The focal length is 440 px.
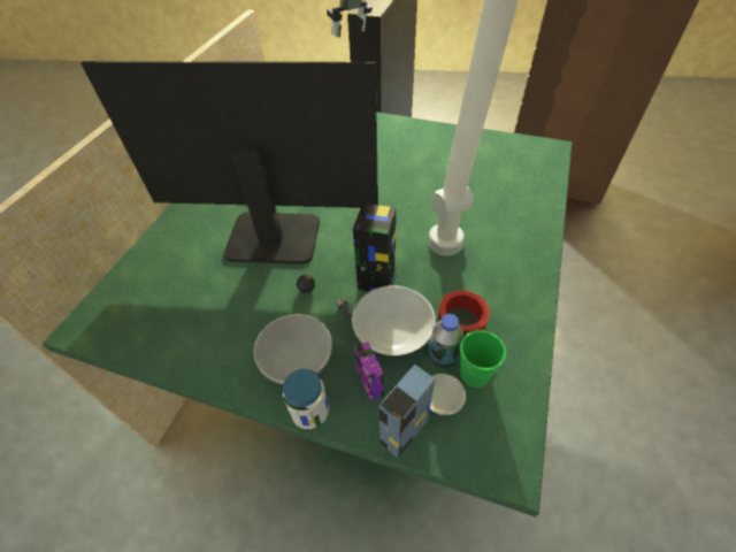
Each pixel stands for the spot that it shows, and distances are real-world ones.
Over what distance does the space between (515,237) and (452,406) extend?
484mm

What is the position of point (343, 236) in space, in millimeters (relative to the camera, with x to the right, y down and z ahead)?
(-62, -100, 1122)

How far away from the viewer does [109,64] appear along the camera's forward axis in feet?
2.626

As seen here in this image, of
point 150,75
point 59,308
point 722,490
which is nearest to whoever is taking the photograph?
point 150,75

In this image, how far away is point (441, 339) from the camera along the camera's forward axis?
814 millimetres

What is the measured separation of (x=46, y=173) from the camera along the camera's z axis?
87.7cm

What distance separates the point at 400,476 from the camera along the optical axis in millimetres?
1337

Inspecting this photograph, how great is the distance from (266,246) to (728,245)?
194.9 cm

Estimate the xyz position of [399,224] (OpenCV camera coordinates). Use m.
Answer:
(0.081, -0.131, 1.142)

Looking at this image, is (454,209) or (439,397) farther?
(454,209)

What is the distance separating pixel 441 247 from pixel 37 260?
0.851 metres

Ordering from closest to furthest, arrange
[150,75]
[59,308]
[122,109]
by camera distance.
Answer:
[150,75] → [122,109] → [59,308]

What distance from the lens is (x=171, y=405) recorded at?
4.751 feet

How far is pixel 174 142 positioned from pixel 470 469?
0.851m

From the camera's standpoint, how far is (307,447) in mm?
1401

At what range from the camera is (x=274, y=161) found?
3.076 ft

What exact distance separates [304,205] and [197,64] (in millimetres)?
354

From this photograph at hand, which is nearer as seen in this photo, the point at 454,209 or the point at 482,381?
the point at 482,381

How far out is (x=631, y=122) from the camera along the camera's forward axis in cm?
175.6

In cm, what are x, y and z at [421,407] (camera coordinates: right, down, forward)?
(8.6, 21.1, 71.1)

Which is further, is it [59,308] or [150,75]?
[59,308]

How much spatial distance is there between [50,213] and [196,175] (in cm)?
29.1

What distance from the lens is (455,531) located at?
1.240 meters
